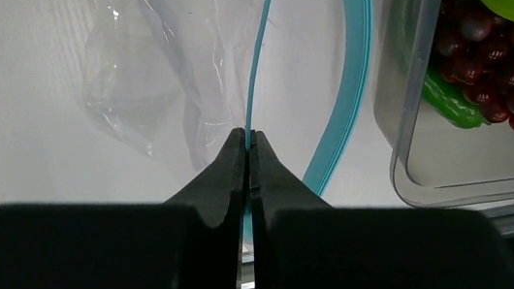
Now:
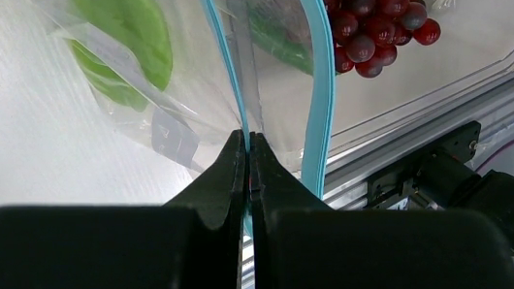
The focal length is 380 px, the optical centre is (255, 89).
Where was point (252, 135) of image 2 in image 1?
on the gripper
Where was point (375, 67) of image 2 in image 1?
out of view
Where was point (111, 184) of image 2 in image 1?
hidden
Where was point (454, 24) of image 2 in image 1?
out of view
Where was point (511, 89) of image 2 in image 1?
out of view
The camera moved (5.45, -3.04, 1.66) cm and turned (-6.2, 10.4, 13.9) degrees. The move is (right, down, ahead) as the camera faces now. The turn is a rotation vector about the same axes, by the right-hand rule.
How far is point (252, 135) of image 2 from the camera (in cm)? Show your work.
Match in image 1: it moves with the camera, so can't triangulate
Estimated depth ≈ 13.3 cm
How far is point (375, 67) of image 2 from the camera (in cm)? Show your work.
Match in image 1: out of view, so can't triangulate
Estimated depth ≈ 27.2 cm
